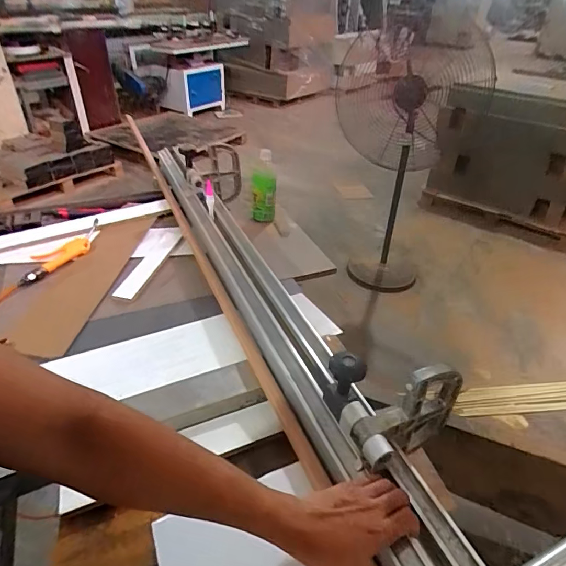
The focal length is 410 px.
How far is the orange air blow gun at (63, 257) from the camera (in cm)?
100.2
